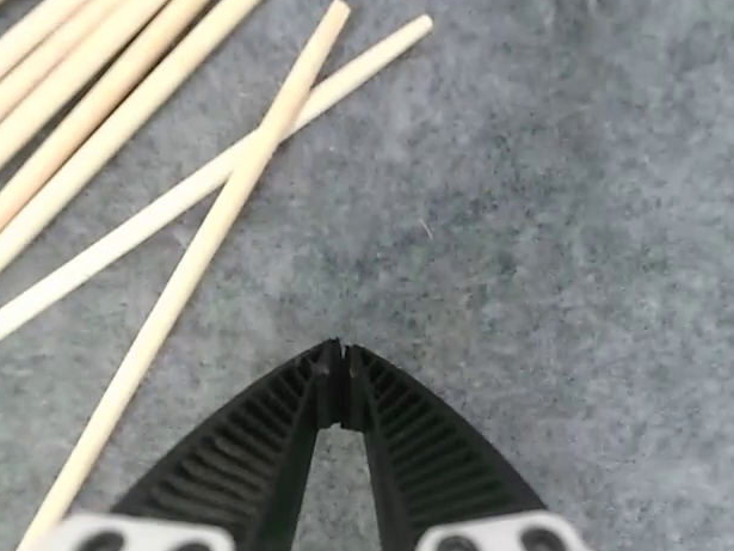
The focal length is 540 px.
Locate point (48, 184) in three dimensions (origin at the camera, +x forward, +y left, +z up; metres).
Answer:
(0.132, 0.078, 0.022)

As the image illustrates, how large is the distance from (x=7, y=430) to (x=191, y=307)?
2.25 inches

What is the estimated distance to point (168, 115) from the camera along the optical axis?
0.137 m

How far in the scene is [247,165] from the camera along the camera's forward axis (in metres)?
0.136

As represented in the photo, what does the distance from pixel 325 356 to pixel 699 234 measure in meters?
0.111

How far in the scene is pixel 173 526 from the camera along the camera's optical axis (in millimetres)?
74

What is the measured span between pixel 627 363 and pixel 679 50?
8.7 cm

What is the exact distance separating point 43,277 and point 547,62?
14.2 centimetres

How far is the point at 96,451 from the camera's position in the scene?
0.142 meters

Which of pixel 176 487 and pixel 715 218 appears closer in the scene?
pixel 176 487

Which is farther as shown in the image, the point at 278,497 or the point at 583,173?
the point at 583,173

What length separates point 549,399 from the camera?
0.513 ft

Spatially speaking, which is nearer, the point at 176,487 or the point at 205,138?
the point at 176,487

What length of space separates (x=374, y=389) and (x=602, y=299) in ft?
0.254

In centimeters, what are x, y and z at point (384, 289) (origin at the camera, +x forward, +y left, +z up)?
(14.8, -0.5, -0.4)

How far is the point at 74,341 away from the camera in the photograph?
140 mm

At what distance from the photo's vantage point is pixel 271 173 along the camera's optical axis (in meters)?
0.141

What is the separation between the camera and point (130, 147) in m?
0.137

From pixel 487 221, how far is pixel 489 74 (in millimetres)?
39

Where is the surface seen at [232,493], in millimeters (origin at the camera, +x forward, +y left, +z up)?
(86, 21, -34)

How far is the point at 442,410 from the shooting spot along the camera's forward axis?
10.7 centimetres
